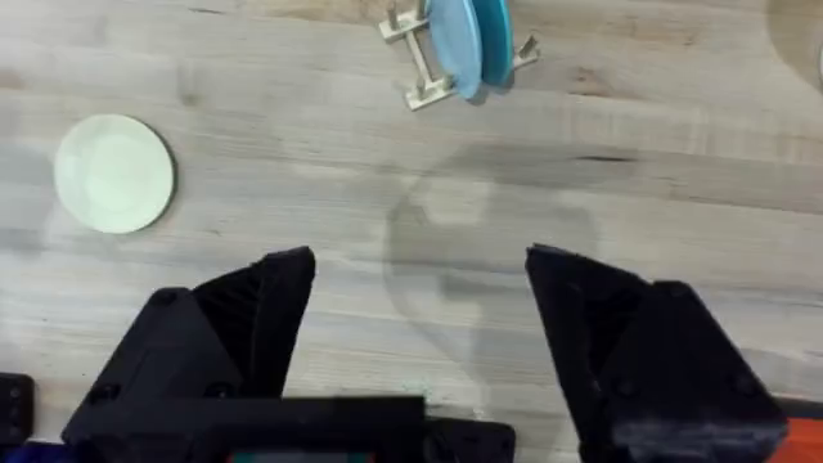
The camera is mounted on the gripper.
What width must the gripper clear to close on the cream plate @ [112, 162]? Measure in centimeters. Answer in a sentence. For the cream plate @ [112, 162], the width is 12 cm.
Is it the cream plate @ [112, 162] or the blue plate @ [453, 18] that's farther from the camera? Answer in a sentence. Seen from the camera, of the cream plate @ [112, 162] and the blue plate @ [453, 18] the further one is the cream plate.
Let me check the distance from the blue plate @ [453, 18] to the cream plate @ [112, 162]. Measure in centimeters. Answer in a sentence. The vector from the blue plate @ [453, 18] to the cream plate @ [112, 162] has a length of 35 cm.
